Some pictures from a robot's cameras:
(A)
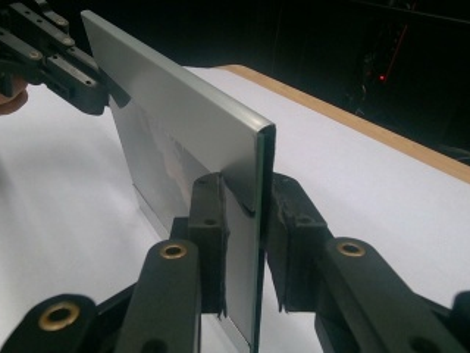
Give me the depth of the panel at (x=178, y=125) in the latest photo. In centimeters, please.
11.9
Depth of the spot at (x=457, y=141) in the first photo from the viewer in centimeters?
151.4
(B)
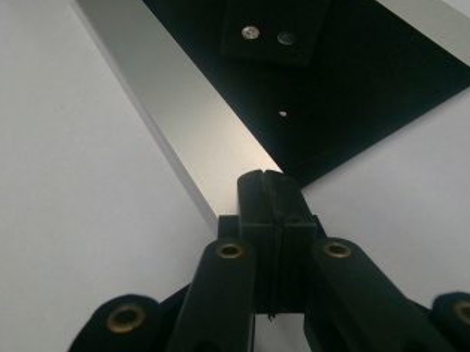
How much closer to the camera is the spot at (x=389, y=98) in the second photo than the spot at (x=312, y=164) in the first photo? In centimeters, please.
23.0
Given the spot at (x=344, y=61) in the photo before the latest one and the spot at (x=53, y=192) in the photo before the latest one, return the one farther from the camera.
spot at (x=344, y=61) in the photo before the latest one
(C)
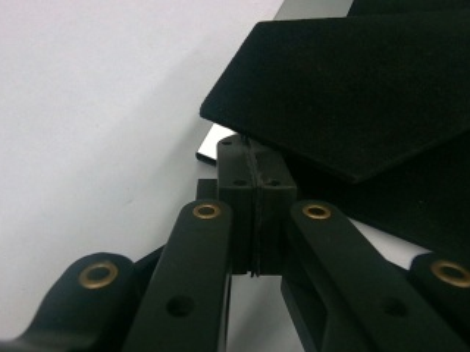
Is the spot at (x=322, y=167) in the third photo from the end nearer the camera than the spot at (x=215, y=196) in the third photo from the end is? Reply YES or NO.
NO
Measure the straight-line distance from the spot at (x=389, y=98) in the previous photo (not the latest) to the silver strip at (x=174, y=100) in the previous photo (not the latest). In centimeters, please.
8.9
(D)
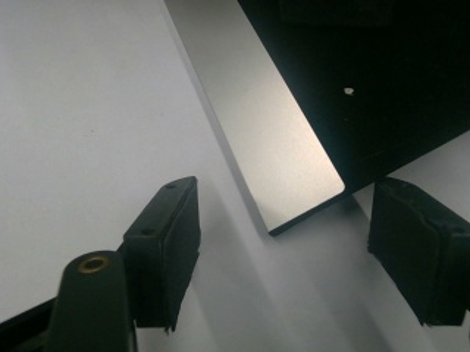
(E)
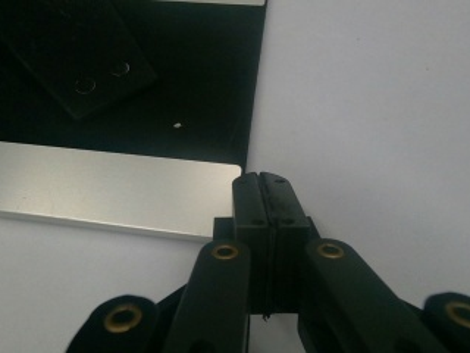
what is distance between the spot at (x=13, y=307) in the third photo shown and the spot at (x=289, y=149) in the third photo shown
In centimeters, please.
9.4
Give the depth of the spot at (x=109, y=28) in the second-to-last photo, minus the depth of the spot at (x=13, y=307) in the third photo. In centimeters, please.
5.8
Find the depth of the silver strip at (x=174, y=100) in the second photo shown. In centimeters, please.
12.5
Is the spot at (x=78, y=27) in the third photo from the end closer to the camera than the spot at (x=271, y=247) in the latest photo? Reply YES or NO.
NO
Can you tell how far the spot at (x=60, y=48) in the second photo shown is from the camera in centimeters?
15.7
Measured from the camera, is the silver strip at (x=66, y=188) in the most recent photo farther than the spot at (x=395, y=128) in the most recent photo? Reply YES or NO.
NO
